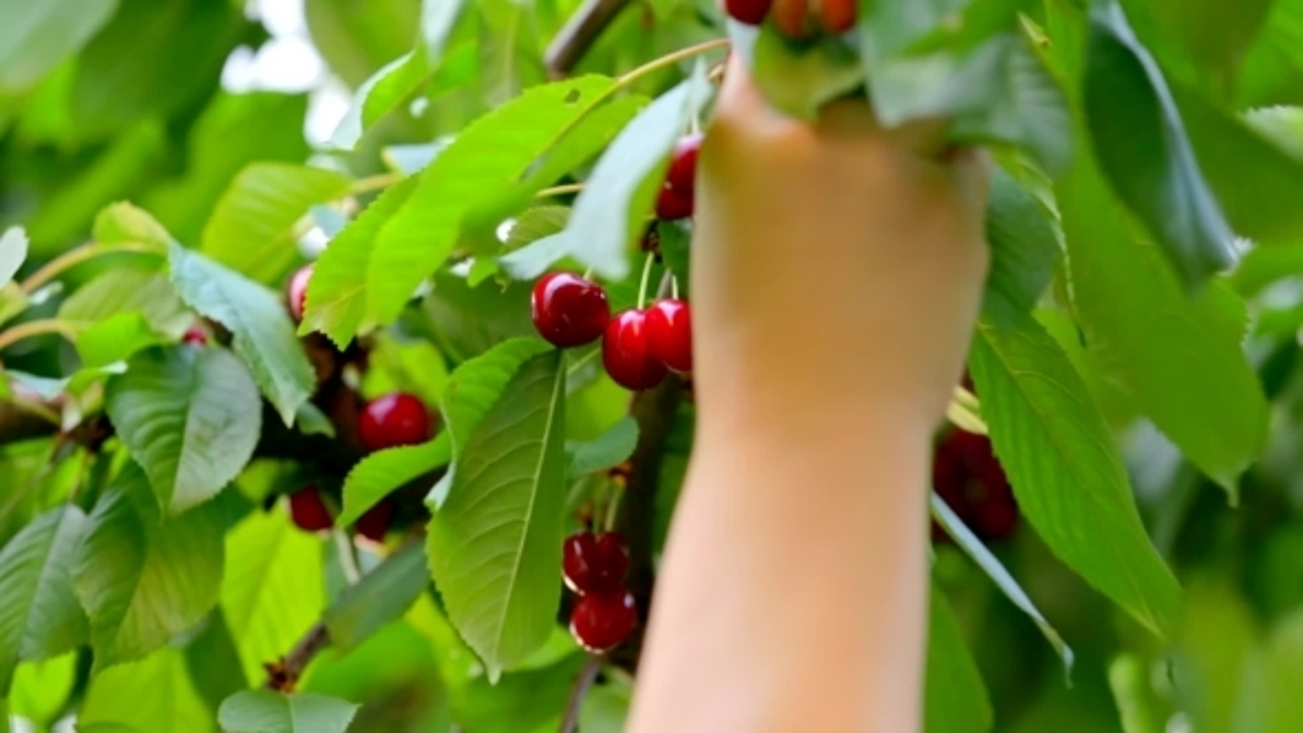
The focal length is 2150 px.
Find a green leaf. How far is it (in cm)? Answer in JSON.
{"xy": [1162, 334], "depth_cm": 58.9}
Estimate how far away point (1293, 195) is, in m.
0.518
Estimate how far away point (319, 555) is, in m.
0.897
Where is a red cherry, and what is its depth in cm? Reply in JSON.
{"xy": [570, 310], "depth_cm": 63.0}
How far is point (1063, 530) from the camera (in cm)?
64.3
